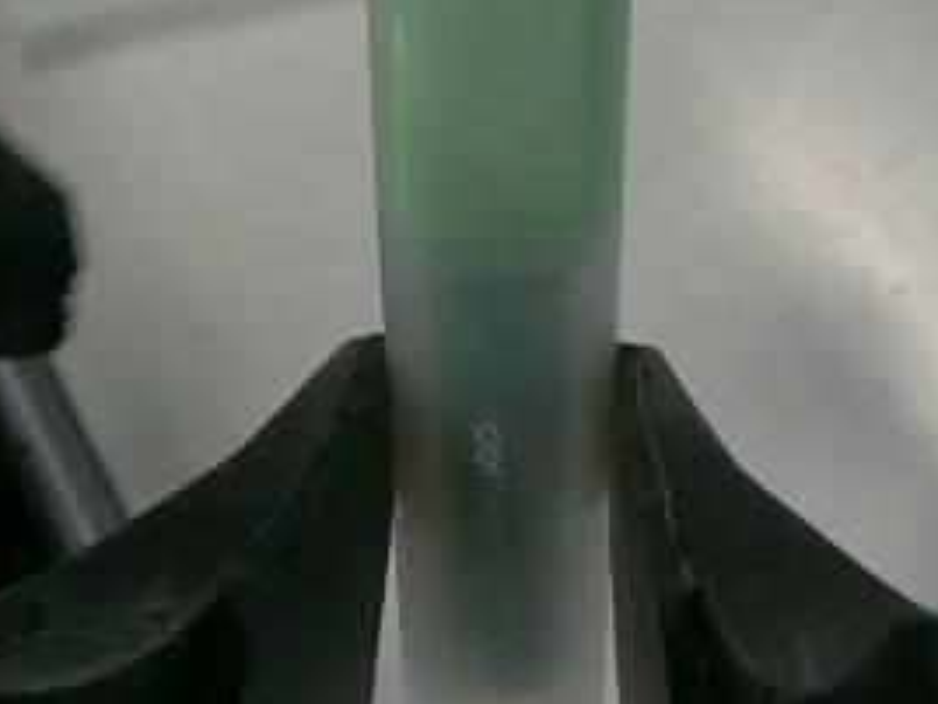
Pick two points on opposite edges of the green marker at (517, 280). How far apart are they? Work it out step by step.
True size ≈ 2.2 cm
Endpoints: (383, 280), (614, 280)
Apparent size = 614 − 383 = 231 px
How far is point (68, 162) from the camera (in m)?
0.553
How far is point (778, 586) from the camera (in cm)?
8.2
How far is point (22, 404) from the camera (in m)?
0.518
